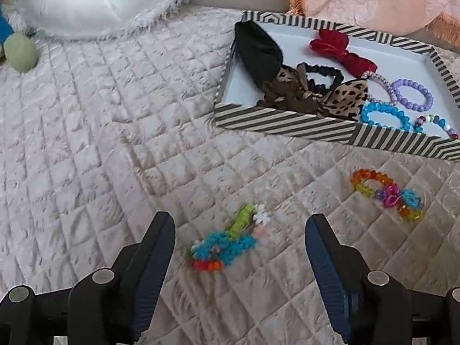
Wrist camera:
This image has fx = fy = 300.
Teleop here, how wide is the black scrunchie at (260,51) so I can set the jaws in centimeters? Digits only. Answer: 4.7
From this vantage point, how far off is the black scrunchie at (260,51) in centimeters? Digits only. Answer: 34.8
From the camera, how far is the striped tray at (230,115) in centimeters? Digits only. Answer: 30.6
